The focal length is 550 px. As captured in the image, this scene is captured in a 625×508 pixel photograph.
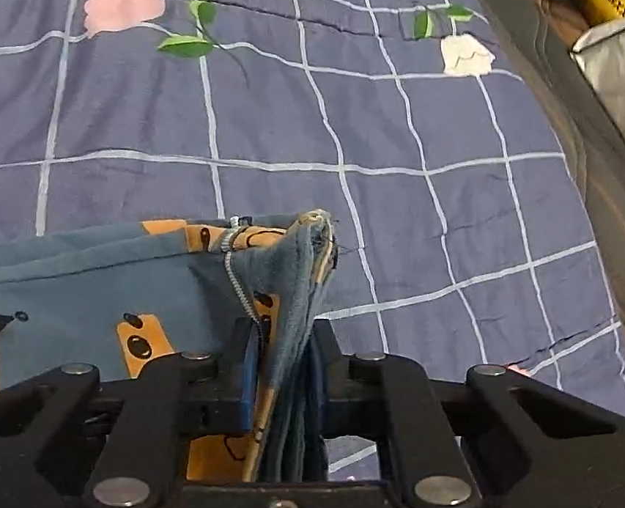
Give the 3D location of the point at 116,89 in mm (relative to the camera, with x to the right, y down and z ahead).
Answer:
(-78, -65, 202)

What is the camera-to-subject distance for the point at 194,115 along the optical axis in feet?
0.715

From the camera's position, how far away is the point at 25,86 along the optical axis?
18.9 cm

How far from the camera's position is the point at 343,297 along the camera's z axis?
0.231m

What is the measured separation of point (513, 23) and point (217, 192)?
1.866 feet

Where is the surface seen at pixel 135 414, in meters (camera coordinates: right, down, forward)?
(-0.027, 0.026, 0.081)

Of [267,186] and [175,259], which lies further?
[267,186]

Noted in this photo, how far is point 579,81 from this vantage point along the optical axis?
2.171ft

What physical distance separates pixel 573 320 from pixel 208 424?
0.952ft

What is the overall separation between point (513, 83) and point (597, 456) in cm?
35.7

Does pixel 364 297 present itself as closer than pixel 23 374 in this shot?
No

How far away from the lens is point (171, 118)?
0.210 m

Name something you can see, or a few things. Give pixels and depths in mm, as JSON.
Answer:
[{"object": "purple checked quilt", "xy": [56, 26], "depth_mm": 206}]

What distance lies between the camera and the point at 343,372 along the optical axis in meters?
0.109

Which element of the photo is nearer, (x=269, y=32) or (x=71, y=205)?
(x=71, y=205)

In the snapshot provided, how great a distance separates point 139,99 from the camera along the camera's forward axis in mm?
205

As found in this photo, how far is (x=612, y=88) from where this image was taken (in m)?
0.653

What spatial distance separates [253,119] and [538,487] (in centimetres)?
20.6
